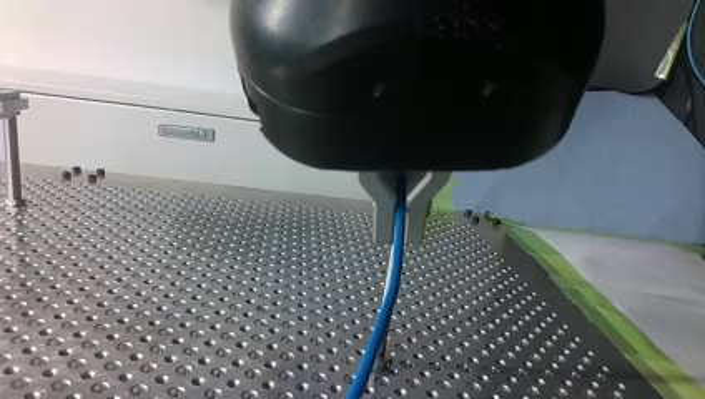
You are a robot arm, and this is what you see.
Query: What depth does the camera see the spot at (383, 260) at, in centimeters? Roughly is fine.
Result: 51cm
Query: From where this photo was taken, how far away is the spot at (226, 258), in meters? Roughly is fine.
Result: 0.46m
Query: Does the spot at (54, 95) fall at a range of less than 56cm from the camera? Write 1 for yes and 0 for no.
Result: 0
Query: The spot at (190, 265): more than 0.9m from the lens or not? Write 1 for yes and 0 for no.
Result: 0
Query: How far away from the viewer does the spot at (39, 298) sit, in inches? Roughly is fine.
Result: 14in
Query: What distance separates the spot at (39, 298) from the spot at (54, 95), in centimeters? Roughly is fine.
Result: 87cm
